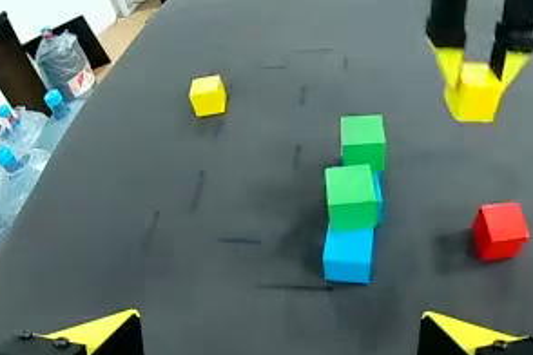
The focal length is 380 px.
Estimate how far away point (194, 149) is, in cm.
36.8
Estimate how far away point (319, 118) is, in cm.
36.7
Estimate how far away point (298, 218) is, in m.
0.294
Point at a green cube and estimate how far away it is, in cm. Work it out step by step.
Location: (352, 198)
Edge pixels: (349, 167), (354, 229)
Size in pixels = sqrt((354 - 349)^2 + (229 - 167)^2) = 62 px
Physical size: about 3.9 cm
Depth = focal length * physical size / size in pixels = 380 * 3.9 / 62 = 23.9 cm
